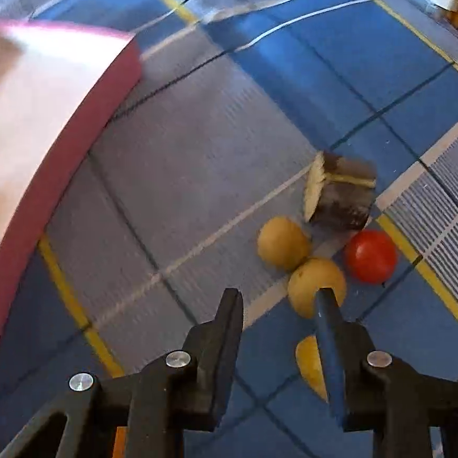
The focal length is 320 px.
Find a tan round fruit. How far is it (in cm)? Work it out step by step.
Pixel: (317, 272)
Opposite edges: (288, 297), (342, 274)
Size in pixels = sqrt((342 - 288)**2 + (297 - 274)**2) = 59 px
Actual size ~ 2.6 cm
Depth = focal length * actual size / size in pixels = 320 * 2.6 / 59 = 14.1 cm
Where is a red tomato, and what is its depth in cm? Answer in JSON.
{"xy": [370, 251], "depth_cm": 14.3}
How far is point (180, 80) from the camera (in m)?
0.18
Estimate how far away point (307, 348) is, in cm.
13.6
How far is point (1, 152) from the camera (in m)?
0.16
